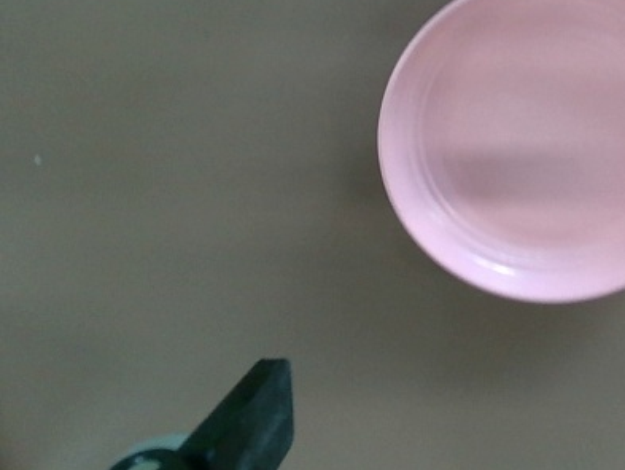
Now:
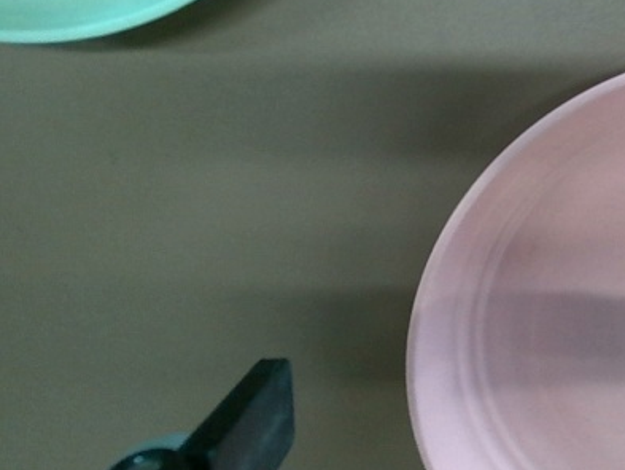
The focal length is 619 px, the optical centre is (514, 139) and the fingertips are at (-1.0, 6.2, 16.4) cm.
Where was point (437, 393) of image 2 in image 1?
[405, 186]
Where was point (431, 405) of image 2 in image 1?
[403, 194]
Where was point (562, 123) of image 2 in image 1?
[451, 15]
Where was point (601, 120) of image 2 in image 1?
[476, 13]
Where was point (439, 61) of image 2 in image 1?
out of view
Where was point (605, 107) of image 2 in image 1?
[475, 7]
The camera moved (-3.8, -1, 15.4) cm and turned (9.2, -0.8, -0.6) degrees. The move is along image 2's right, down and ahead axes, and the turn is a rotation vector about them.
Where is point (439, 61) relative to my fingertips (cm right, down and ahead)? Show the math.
In image 1: out of view, so can't triangulate
Estimated depth ≈ 19.0 cm
Right of the camera = (x - centre x) * depth / focal length = (439 - 514) * 19.0 / 619 = -2.3 cm
Down from the camera = (y - centre y) * depth / focal length = (61 - 139) * 19.0 / 619 = -2.4 cm
From the fingertips = (right, down, depth) - fingertips = (-2.3, -2.4, 19.0) - (-1.0, 6.2, 16.4) = (-1.3, -8.6, 2.6) cm
Would the fingertips close on that exact spot? no
